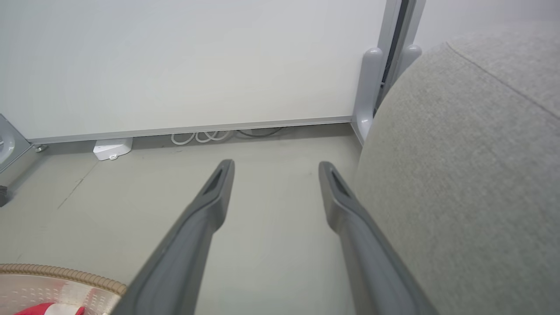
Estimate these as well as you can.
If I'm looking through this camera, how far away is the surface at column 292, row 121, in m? 0.549 m
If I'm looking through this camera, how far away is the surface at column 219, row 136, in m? 0.650 m
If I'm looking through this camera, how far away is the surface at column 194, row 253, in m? 0.065 m
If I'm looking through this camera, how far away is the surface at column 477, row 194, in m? 0.115 m
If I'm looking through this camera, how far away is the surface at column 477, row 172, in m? 0.118 m
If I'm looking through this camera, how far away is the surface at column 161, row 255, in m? 0.060 m
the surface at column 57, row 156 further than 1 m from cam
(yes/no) No
